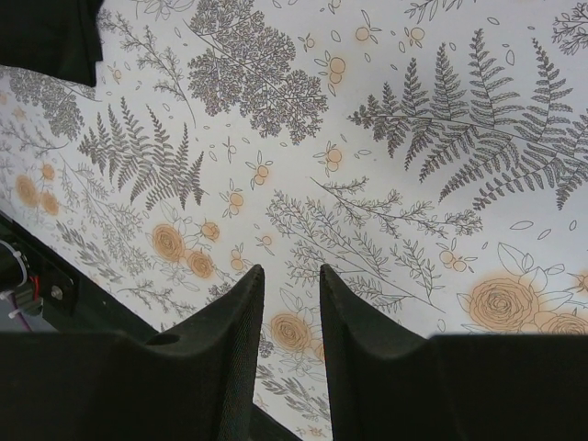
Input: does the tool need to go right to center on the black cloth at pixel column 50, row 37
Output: nope
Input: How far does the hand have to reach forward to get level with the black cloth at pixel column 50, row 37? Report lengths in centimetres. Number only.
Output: 24.5
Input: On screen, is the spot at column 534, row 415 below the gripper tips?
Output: yep
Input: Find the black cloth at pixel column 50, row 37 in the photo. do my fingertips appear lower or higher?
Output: lower
